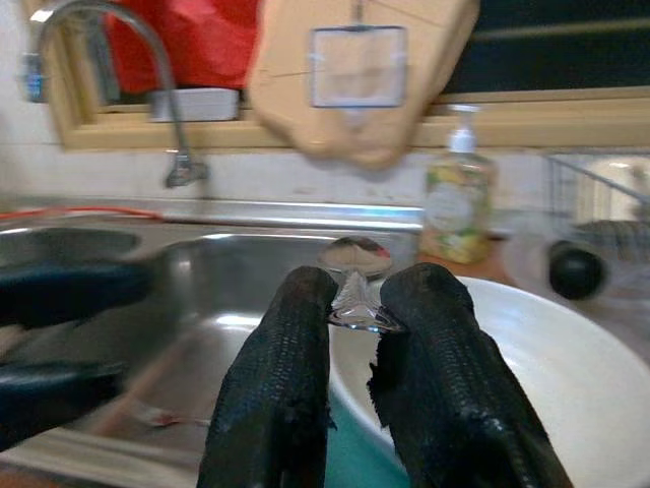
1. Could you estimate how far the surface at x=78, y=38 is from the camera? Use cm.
77.6 cm.
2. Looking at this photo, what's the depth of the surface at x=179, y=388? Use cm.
53.6 cm.
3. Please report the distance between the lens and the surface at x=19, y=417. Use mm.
131 mm.
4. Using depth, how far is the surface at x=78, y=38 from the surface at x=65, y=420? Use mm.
869 mm.
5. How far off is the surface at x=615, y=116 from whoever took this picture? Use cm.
54.0 cm.
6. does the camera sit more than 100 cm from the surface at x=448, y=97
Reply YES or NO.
NO.
